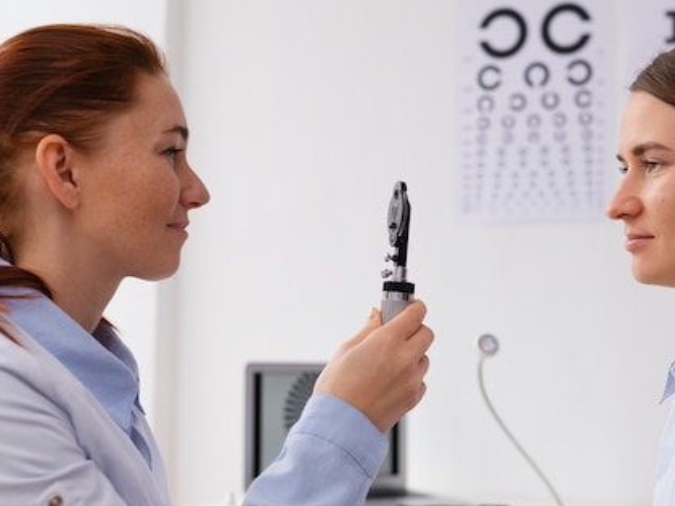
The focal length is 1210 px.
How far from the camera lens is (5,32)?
298cm

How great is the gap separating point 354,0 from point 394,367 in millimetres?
1784

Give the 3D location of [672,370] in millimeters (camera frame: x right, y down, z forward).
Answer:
(412, 144, 1480)

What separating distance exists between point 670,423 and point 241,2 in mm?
1796

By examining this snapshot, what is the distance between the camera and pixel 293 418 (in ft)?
8.27

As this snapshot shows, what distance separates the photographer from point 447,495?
2.60 m

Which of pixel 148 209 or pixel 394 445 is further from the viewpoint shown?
pixel 394 445

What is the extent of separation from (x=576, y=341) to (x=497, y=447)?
291mm

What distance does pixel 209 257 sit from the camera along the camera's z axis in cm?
293

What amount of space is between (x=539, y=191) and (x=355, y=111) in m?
0.47

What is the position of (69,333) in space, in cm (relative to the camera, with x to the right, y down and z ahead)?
(-25, 8, 114)

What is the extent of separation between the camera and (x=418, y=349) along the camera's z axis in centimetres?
118

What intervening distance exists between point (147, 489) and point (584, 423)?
1586 millimetres

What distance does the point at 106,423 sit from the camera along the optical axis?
1.11 meters

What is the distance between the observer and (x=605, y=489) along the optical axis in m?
2.54

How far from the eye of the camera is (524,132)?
8.67 ft

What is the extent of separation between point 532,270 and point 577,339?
18 cm

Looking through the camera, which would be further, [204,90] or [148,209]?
[204,90]

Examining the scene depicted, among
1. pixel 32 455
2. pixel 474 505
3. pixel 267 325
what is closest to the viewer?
pixel 32 455

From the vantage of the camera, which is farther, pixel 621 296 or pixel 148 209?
pixel 621 296

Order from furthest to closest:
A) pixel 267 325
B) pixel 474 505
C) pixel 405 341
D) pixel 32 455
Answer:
1. pixel 267 325
2. pixel 474 505
3. pixel 405 341
4. pixel 32 455

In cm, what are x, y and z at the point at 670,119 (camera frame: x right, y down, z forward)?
(37, -15, 134)

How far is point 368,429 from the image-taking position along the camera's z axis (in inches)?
44.6
